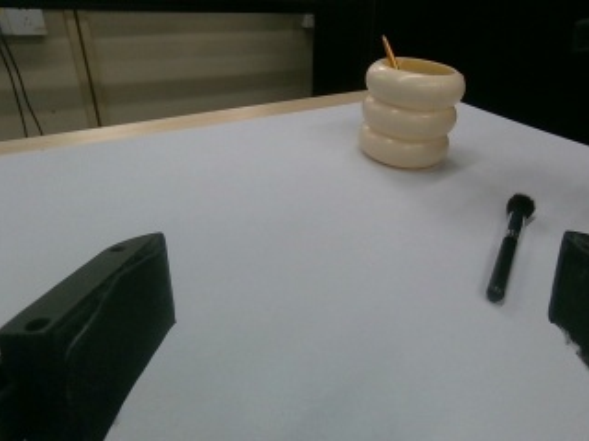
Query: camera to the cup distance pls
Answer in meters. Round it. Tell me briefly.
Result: It's roughly 0.38 m from the lens.
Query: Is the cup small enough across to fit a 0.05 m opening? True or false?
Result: false
